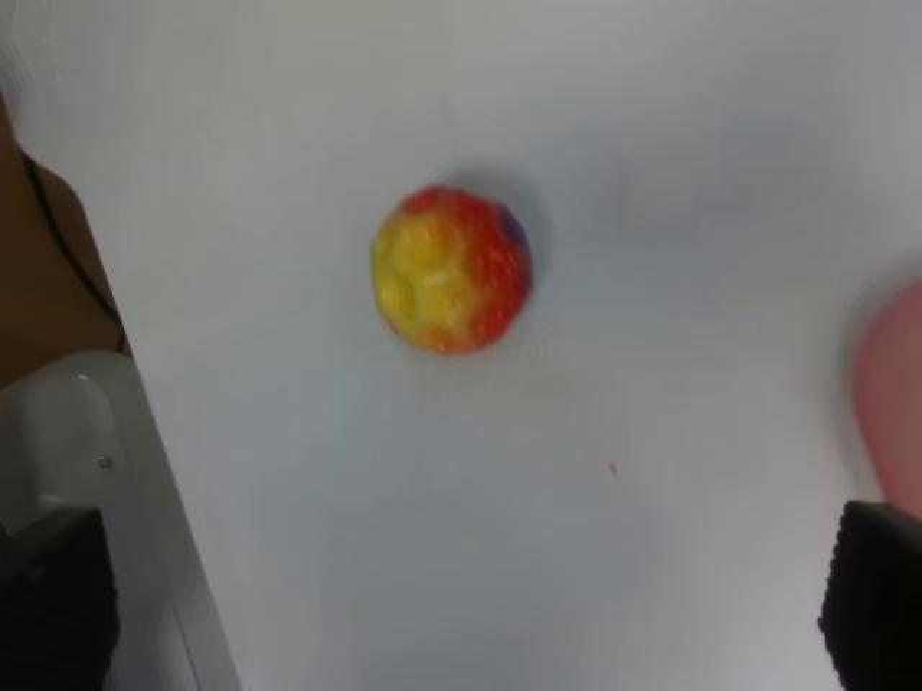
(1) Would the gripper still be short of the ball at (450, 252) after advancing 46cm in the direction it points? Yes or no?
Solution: no
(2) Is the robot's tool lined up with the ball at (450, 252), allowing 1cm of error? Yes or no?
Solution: no
